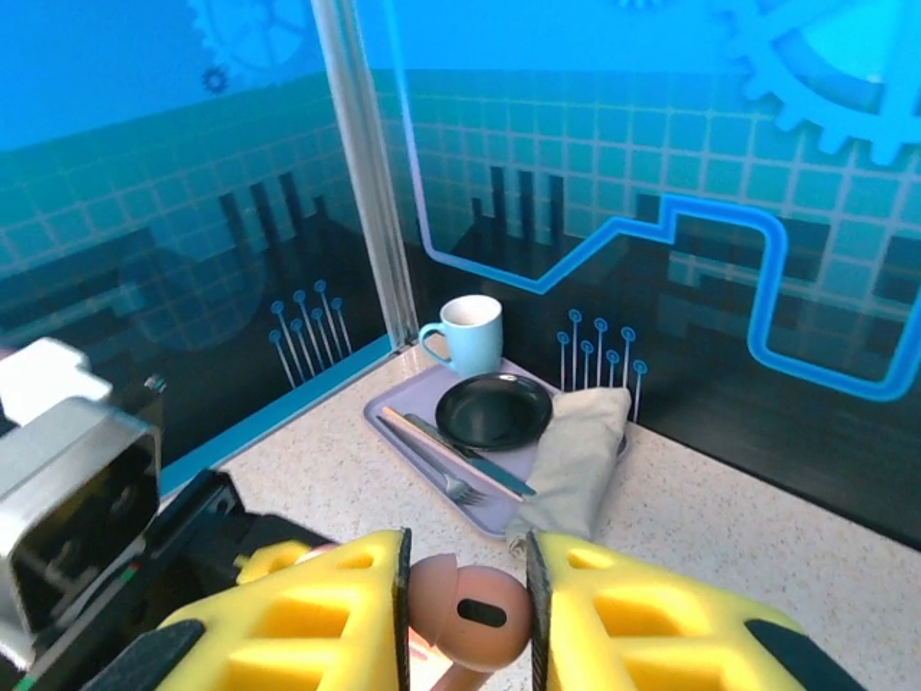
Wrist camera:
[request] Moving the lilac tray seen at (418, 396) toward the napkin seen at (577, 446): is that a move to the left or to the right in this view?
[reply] Right.
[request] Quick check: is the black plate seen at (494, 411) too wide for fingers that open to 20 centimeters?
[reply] No.
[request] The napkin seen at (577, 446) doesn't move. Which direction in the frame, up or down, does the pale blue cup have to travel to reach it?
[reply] Down.
